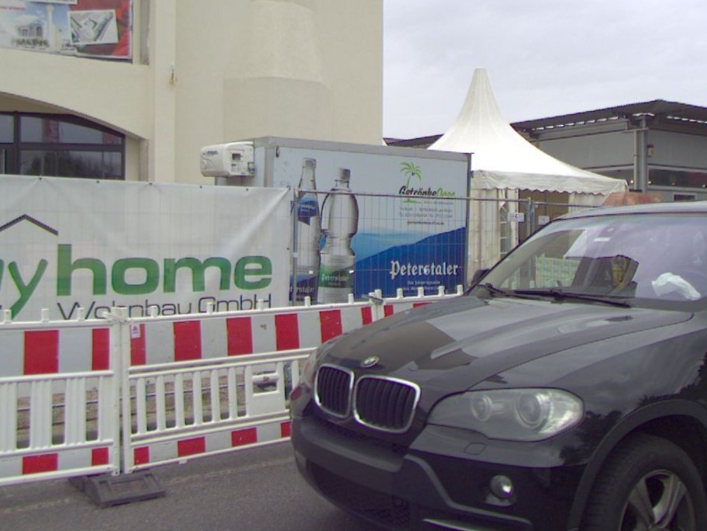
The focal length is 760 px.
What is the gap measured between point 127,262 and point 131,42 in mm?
8942

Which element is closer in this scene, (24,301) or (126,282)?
(24,301)

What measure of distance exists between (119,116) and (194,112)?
1.77m

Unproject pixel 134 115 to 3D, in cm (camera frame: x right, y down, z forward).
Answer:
(-410, -269, 1391)

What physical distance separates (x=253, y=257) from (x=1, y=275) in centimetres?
227

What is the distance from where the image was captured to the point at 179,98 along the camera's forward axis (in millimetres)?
14845

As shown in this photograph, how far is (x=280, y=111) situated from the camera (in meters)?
15.4

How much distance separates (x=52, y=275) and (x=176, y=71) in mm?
9414

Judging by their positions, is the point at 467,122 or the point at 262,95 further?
the point at 467,122

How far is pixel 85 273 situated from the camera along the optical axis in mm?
6346

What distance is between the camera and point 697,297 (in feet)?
12.6

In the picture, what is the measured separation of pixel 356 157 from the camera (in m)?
9.50

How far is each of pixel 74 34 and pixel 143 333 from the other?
11.0 meters

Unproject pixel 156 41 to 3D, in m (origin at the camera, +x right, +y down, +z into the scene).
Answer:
(-3.67, -3.98, 13.77)

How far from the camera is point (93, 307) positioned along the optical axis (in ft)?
21.1

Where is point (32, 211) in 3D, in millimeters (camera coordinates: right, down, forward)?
(-2635, -418, 6088)

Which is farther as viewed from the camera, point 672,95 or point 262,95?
point 672,95

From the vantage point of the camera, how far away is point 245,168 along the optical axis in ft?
29.9

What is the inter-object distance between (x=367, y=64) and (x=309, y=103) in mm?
2458

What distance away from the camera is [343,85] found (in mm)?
17138

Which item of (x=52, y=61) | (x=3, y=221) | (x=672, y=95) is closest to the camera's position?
(x=3, y=221)

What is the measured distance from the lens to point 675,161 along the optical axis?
23.7 metres

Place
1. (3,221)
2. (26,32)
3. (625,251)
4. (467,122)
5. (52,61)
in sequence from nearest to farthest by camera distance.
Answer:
(625,251), (3,221), (52,61), (26,32), (467,122)
